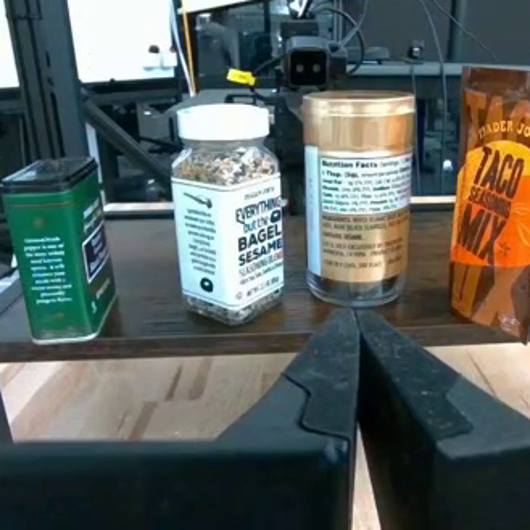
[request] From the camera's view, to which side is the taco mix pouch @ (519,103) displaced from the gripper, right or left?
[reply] Right.
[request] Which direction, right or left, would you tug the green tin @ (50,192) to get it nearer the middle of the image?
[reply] Right.
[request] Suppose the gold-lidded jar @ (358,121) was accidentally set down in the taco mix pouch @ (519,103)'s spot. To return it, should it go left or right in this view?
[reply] Left.
